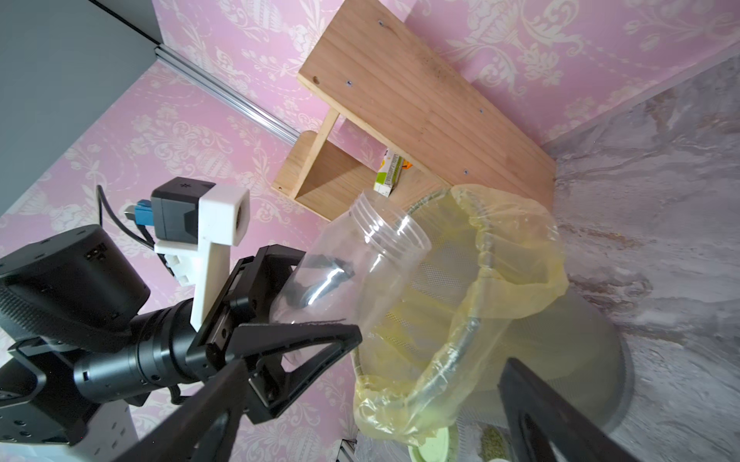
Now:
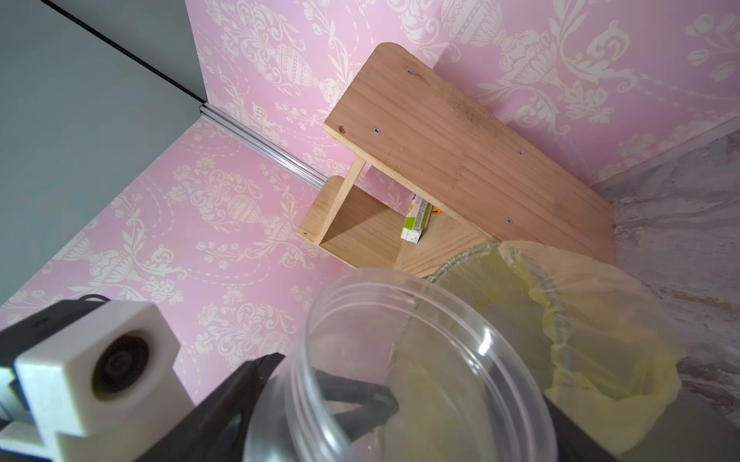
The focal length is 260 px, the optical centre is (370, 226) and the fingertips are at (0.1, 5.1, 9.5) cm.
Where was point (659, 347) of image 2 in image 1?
[551, 252]
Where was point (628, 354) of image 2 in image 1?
[529, 257]
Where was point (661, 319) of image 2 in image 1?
[555, 233]
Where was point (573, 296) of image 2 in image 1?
[498, 219]
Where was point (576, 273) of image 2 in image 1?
[504, 204]
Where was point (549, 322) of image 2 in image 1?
[480, 238]
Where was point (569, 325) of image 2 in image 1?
[492, 239]
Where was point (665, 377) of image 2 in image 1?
[554, 272]
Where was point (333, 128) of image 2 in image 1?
[307, 78]
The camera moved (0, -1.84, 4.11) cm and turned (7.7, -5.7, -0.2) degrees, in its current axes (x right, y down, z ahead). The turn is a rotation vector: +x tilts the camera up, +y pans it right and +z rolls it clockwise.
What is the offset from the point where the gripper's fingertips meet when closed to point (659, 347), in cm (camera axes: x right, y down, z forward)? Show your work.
In image 1: (551, 252)
Lens distortion: small
Without the rotation = (551, 252) rotated by (-7.7, 5.7, 0.2) degrees = (597, 292)
Disparity in x = 597 − 659 = -62 px
Pixels from centre = 597 − 370 = 227 px
Depth = (focal length × move right − pixels from centre × move ahead) ÷ disparity = (260 × 0 − 227 × 4.11) ÷ (-62) = (0 − 932.97) ÷ (-62) = -932.97 ÷ (-62) = 15.0 cm
Right of the camera ≈ 16.7 cm
Down from the camera ≈ 6.5 cm
From the fingertips = (right, down, depth) − fingertips = (16.7, 6.5, 15.0) − (0.1, 5.1, 9.5) = (16.6, 1.4, 5.5) cm
Between the fingers? no
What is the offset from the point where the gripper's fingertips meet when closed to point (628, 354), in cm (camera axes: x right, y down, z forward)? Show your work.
In image 1: (529, 257)
Lens distortion: small
Without the rotation = (529, 257) rotated by (-7.7, 5.7, 0.2) degrees = (572, 298)
Disparity in x = 572 − 628 = -56 px
Pixels from centre = 572 − 370 = 202 px
Depth = (focal length × move right − pixels from centre × move ahead) ÷ disparity = (260 × 0 − 202 × 4.11) ÷ (-56) = (0 − 830.22) ÷ (-56) = -830.22 ÷ (-56) = 14.8 cm
Right of the camera ≈ 14.7 cm
Down from the camera ≈ 6.8 cm
From the fingertips = (right, down, depth) − fingertips = (14.7, 6.8, 14.8) − (0.1, 5.1, 9.5) = (14.6, 1.7, 5.3) cm
Between the fingers? no
